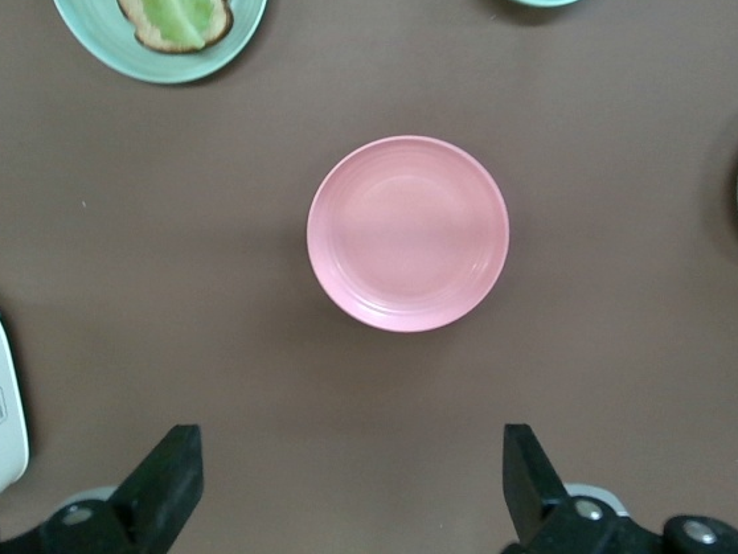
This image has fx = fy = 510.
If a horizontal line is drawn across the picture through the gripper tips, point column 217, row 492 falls below it.
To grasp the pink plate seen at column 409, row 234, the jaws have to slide right.
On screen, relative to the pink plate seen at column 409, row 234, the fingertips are lower.
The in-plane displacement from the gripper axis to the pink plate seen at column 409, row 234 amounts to 3.3 centimeters right and 3.8 centimeters up.
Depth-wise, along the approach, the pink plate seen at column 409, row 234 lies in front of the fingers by 36.6 centimeters.
